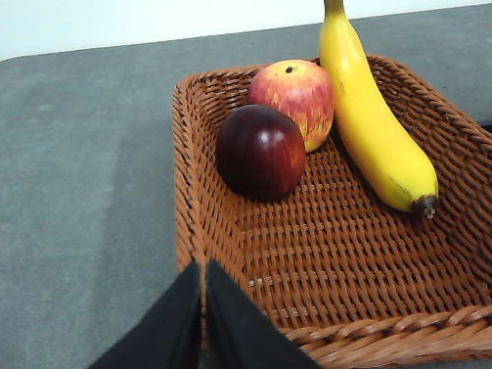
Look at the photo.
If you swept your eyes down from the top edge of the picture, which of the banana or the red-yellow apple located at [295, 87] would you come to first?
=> the red-yellow apple
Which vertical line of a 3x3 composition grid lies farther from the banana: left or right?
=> left
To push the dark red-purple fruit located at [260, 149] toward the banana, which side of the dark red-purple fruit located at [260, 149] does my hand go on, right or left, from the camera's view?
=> left
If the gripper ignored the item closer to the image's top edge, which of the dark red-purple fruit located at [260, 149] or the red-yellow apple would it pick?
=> the dark red-purple fruit
